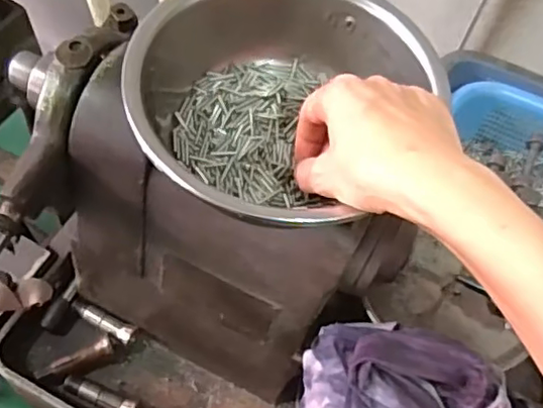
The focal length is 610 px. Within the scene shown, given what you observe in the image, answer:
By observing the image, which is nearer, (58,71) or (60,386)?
(58,71)

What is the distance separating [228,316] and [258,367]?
2.98 inches

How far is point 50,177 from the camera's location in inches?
17.13

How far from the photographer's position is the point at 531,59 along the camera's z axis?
784 millimetres

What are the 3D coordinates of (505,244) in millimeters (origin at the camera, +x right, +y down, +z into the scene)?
(95, 17, 255)

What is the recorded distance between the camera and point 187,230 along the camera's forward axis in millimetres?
437

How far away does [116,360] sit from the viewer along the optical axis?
1.949ft

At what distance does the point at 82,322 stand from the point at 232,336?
19.0cm

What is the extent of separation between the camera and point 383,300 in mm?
478

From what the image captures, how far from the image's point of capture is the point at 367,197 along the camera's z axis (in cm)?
29.4

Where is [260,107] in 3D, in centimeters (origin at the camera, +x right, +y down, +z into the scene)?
(-0.7, -6.2, 40.4)

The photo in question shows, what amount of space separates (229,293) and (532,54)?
0.530 meters

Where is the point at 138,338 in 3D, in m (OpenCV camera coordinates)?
(-0.134, 0.137, 0.609)

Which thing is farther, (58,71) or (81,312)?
(81,312)

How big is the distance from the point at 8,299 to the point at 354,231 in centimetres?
23.0

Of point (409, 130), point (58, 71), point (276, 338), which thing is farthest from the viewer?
point (276, 338)

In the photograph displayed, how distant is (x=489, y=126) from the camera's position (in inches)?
27.81

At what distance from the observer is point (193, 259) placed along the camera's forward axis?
18.30 inches

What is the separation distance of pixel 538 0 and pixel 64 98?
0.569 m

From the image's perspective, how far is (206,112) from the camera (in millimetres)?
398

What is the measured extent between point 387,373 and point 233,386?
0.266 metres

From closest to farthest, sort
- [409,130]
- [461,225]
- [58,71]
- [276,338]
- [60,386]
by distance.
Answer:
[461,225]
[409,130]
[58,71]
[276,338]
[60,386]

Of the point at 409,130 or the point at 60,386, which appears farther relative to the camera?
the point at 60,386
